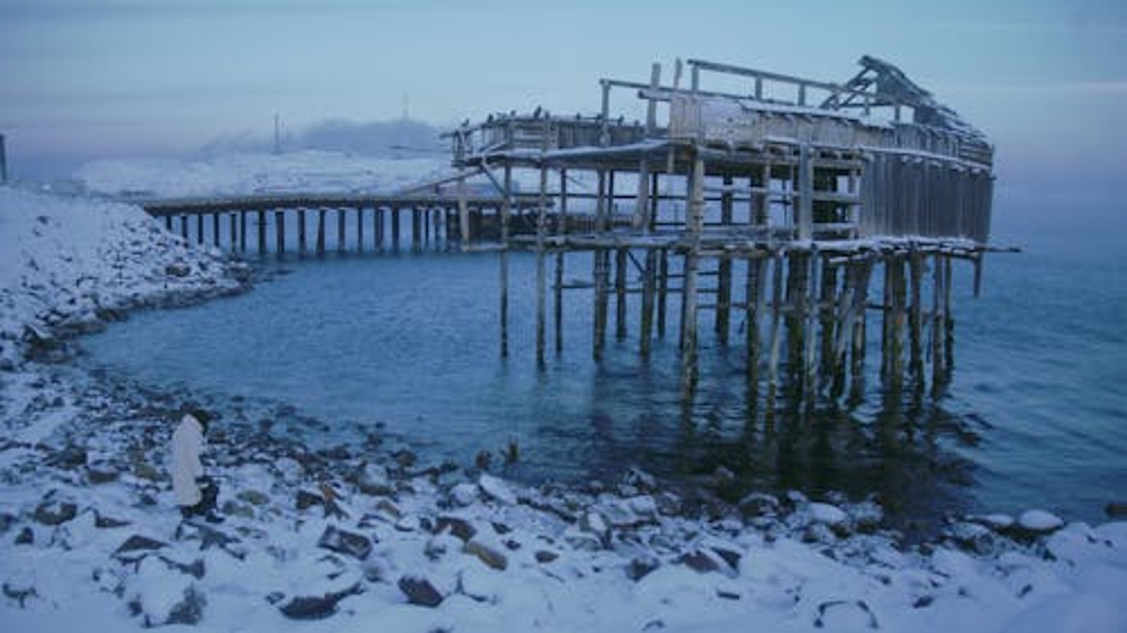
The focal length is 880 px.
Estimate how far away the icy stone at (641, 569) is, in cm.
967.2
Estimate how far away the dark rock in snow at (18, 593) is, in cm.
761.1
